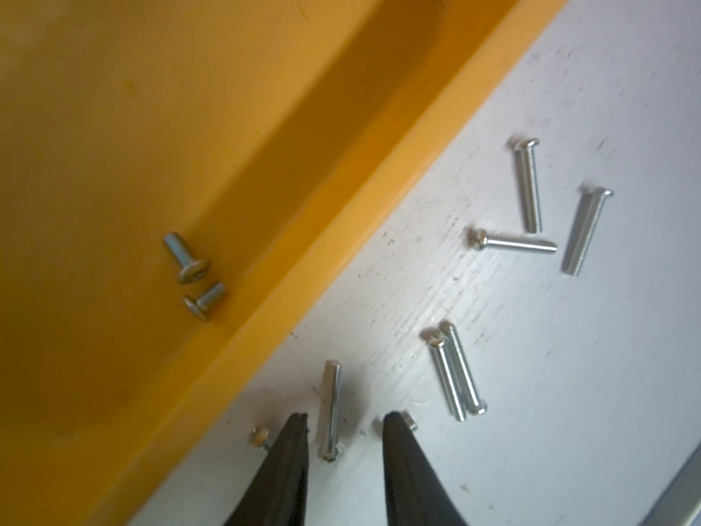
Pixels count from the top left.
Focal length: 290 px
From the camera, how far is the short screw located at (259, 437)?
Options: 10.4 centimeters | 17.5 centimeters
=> 10.4 centimeters
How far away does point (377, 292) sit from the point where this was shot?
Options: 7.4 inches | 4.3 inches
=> 4.3 inches
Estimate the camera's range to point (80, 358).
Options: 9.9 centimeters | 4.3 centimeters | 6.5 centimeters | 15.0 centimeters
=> 9.9 centimeters
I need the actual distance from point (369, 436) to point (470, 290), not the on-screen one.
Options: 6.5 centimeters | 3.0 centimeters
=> 6.5 centimeters
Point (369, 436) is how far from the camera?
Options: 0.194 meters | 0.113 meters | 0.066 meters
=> 0.113 meters
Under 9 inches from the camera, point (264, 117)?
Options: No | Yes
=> Yes
